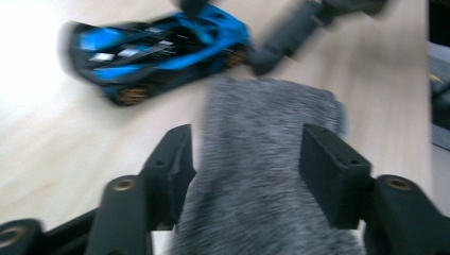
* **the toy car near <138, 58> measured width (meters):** 0.06
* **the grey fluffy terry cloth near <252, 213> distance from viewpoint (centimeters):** 12
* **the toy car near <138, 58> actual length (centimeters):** 14
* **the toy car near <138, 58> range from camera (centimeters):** 17
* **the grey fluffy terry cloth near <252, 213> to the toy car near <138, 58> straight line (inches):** 5
